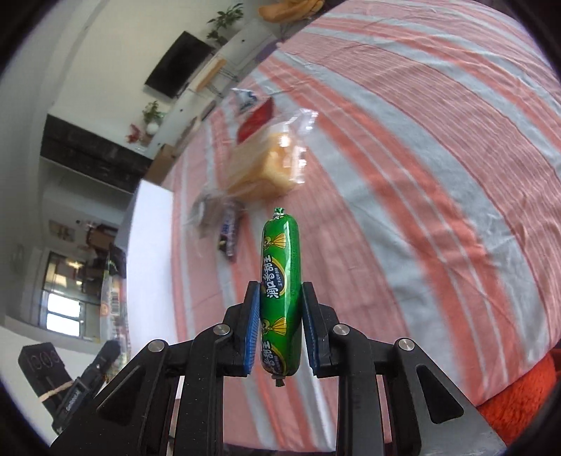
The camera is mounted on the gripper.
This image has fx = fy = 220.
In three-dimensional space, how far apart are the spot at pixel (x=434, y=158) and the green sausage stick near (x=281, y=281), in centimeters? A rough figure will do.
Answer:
Roughly 16 centimeters in a straight line.
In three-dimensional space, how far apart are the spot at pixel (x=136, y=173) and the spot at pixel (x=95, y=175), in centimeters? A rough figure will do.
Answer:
Roughly 80 centimeters in a straight line.
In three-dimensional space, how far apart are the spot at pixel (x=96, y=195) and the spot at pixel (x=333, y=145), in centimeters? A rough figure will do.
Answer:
Roughly 461 centimeters in a straight line.
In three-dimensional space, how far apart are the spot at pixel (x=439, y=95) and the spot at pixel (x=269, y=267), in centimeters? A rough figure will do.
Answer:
Roughly 23 centimeters in a straight line.
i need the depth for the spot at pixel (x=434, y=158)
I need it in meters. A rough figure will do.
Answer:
That's 0.14 meters.
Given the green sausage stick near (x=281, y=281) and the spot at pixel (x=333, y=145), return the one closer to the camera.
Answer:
Closer: the green sausage stick near (x=281, y=281)
